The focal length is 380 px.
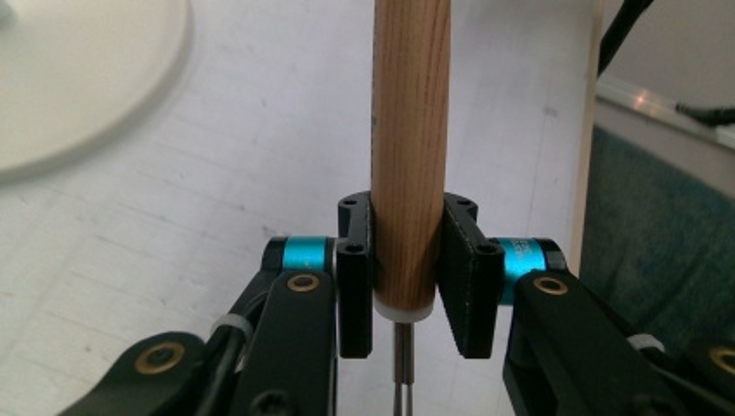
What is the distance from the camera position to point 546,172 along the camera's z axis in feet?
0.78

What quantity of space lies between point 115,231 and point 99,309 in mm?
39

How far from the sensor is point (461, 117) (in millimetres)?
248

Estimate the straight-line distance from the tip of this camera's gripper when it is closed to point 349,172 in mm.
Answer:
115

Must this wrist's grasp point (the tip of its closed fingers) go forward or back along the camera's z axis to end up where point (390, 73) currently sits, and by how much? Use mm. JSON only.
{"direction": "back", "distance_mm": 30}

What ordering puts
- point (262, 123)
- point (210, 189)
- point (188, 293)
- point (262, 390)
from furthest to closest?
point (262, 123), point (210, 189), point (188, 293), point (262, 390)

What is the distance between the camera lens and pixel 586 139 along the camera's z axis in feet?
0.82

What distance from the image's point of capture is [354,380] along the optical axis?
17.9 cm

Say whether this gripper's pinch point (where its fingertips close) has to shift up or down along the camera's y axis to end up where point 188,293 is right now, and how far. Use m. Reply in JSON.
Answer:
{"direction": "down", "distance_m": 0.035}

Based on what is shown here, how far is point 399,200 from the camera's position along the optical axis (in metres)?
0.08

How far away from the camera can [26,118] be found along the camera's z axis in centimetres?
19.9

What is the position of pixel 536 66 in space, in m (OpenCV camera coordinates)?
(0.123, -0.103, 0.273)

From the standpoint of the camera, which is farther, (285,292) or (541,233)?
(541,233)

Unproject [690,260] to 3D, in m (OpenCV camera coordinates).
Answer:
(0.249, 0.041, 0.288)

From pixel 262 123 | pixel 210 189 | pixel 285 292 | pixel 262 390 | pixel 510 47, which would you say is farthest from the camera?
pixel 510 47

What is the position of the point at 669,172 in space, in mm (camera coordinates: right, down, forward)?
(261, -31, 322)

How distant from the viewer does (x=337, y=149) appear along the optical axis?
0.748 feet

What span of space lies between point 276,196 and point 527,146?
0.534 ft

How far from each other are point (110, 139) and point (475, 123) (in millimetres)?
219

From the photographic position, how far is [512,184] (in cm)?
23.2

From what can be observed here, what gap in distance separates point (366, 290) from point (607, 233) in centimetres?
28.8

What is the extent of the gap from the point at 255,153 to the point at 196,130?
3.8 cm

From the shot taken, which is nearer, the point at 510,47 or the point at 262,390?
the point at 262,390

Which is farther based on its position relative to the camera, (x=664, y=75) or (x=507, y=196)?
(x=664, y=75)

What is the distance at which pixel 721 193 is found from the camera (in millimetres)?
317

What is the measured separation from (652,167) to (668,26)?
4.031 ft

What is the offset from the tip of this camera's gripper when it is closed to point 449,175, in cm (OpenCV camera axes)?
(4.0, -2.7, 11.5)
